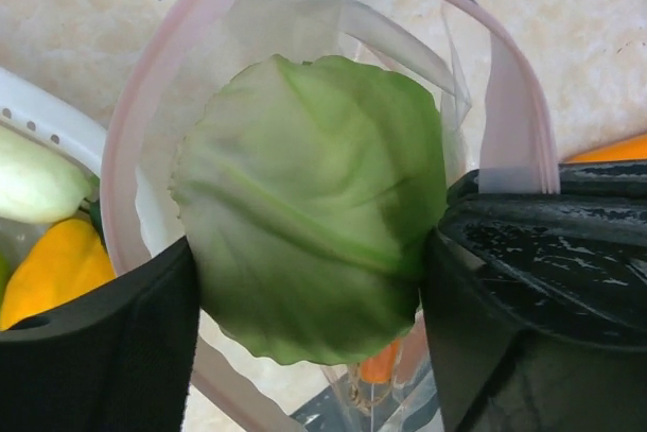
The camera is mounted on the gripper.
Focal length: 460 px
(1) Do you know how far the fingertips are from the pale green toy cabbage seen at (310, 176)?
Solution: Roughly 1.8 inches
